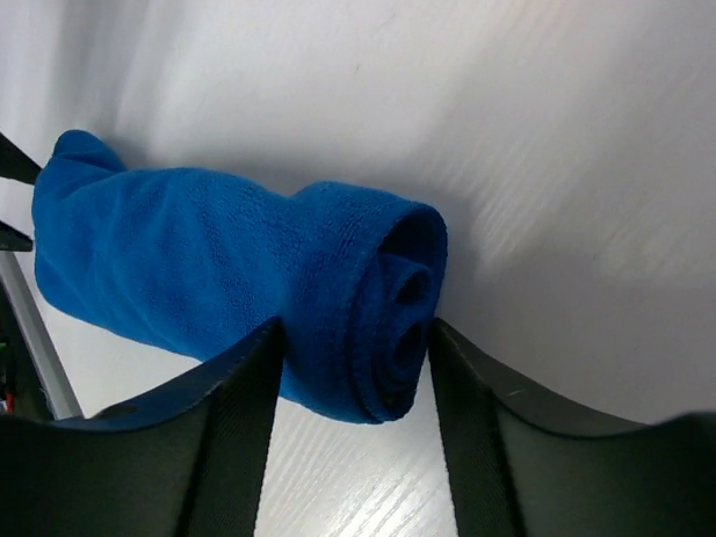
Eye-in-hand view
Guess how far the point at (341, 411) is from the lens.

The depth is 13.3 centimeters.

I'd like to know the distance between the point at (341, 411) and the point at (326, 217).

About 5.7 centimeters, straight-line.

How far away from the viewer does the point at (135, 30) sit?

The point at (135, 30) sits about 26.8 centimeters away.

